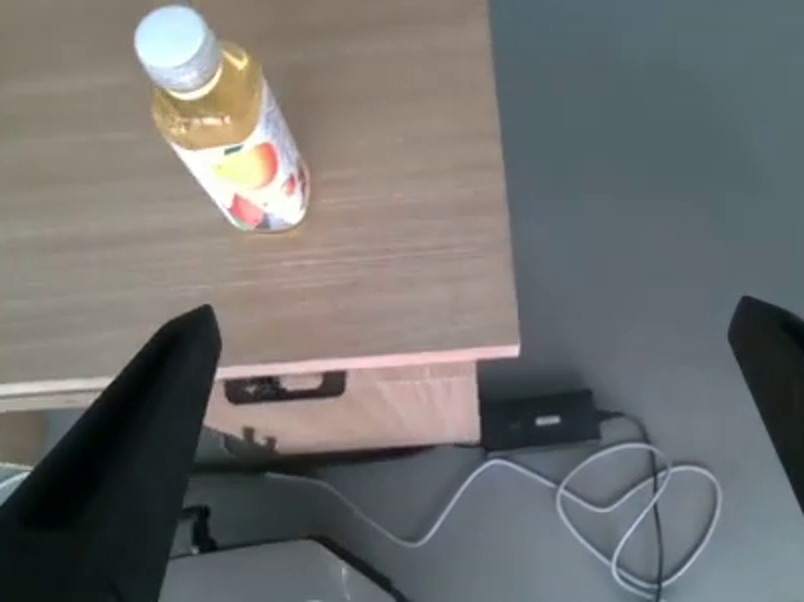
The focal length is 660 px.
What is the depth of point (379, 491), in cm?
115.8
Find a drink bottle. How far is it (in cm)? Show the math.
Pixel: (227, 123)
Edge pixels: (170, 145), (272, 94)
Span in the image = sqrt((272 - 170)^2 + (145 - 94)^2) = 114 px
True span: about 6.5 cm
Depth = focal length * true span / span in the image = 660 * 6.5 / 114 = 37.6 cm
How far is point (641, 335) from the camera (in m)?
1.189
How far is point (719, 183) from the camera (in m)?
1.255
